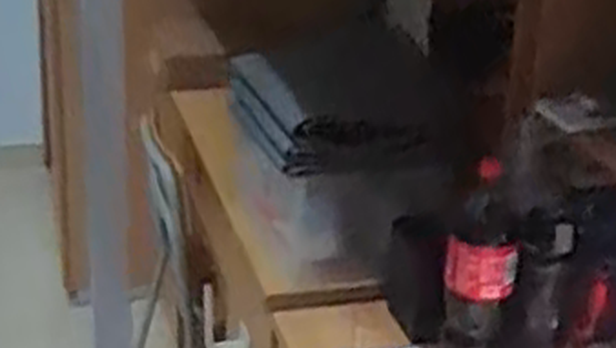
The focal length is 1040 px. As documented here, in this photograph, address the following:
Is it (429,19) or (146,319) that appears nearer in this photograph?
(429,19)

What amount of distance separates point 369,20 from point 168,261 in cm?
90.2

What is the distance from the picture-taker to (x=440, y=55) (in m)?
1.397

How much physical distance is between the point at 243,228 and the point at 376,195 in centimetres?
19.6

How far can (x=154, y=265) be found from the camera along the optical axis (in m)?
2.135

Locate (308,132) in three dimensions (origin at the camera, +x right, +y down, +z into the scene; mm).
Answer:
(1, -55, 1367)

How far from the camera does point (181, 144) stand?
1.967 metres

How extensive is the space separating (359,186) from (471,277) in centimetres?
29.6

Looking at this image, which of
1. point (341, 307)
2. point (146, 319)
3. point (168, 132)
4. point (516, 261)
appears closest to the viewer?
point (516, 261)

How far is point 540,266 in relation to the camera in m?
1.229

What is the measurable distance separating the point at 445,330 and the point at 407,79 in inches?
13.46

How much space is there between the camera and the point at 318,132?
4.511 ft

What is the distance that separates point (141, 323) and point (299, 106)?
42.18 inches

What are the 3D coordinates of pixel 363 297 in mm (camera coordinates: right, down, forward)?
(73, 164, 1386)

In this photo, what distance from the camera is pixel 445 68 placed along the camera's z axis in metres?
1.404

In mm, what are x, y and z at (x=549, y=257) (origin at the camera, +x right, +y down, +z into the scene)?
(282, 98, 1229)

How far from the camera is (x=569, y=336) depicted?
4.244 ft

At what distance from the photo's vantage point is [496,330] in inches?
49.21

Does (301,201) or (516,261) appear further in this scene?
(301,201)

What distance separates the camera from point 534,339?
1.276m

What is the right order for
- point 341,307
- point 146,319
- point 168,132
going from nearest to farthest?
point 341,307 → point 168,132 → point 146,319

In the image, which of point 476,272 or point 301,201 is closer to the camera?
point 476,272

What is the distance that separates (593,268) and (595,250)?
29mm
